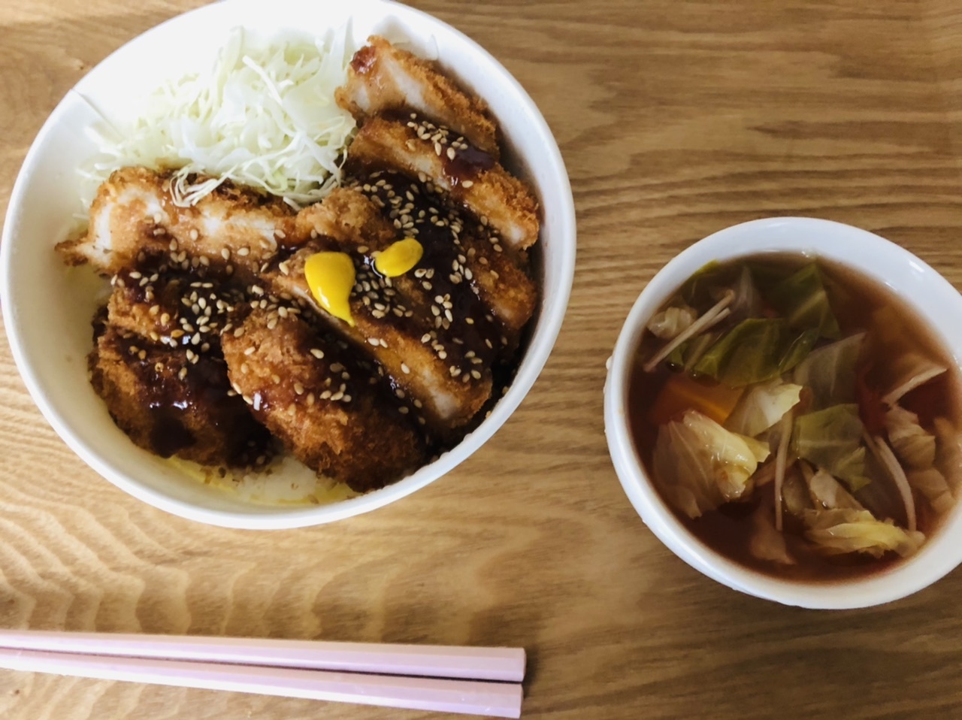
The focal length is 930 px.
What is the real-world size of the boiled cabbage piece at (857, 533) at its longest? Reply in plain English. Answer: The longest side of the boiled cabbage piece at (857, 533) is approximately 3.1 centimetres.
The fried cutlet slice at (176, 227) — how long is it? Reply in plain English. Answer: At full length, the fried cutlet slice at (176, 227) measures close to 6.8 centimetres.
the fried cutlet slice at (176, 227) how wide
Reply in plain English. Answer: A gripper closing on the fried cutlet slice at (176, 227) needs an opening of about 2.7 centimetres.
